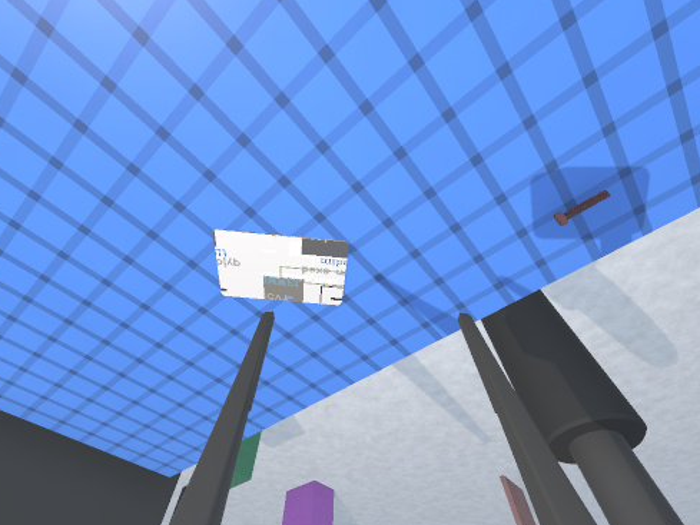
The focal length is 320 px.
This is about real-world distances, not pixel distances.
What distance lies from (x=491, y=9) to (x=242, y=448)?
1494 mm

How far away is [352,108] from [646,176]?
0.552 feet

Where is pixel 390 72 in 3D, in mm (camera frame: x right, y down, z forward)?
(19, -91, 152)

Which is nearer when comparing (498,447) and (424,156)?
(424,156)

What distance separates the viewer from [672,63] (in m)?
0.151

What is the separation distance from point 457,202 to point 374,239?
2.13 inches

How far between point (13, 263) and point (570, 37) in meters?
0.349

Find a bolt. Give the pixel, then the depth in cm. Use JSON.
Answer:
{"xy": [580, 208], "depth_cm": 18.7}

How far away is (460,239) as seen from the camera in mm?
204

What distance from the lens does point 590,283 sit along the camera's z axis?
1.222 meters

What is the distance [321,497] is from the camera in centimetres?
212.2

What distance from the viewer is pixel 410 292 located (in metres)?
0.229

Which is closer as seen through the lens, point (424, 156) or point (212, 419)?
point (424, 156)

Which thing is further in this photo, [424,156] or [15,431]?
[15,431]

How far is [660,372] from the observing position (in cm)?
152.1

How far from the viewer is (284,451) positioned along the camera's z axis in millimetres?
1937

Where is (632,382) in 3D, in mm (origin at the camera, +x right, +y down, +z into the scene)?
(1349, 574, 1563)

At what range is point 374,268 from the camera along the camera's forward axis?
217mm

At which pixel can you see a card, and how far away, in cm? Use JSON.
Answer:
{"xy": [281, 266], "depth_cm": 21.5}
